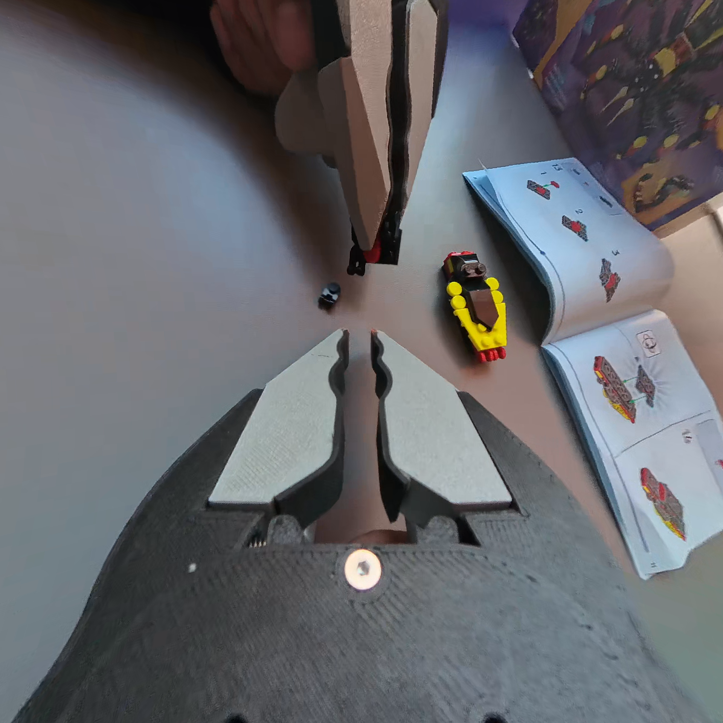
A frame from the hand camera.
Work out how far the open instruction booklet at pixel (586, 313) is from the camera's viewpoint.
A: 18.0 cm
B: 8.3 cm
Answer: A
depth from camera for the lego box at pixel (645, 98)
A: 32.3 cm
B: 5.9 cm
C: 18.4 cm
D: 10.4 cm
Answer: C
Please identify which of the point at (330, 79) and the point at (657, 549) is nearest the camera.
A: the point at (330, 79)
B: the point at (657, 549)
Answer: A
I need to know which is nearer the camera, the point at (357, 478) or the point at (395, 276).
A: the point at (357, 478)
B: the point at (395, 276)
Answer: A
